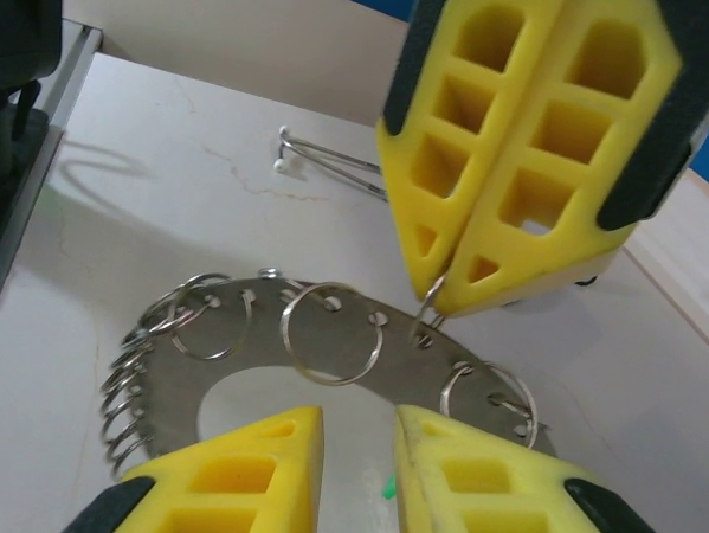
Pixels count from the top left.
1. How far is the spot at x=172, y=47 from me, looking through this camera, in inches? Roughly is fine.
22 in
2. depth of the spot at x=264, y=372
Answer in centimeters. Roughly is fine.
29 cm
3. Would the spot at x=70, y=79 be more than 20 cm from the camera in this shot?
yep
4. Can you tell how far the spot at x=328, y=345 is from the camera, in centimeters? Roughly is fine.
11 cm
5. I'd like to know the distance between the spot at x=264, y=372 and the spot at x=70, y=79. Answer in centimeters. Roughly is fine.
35 cm
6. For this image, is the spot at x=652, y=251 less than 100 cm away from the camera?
yep
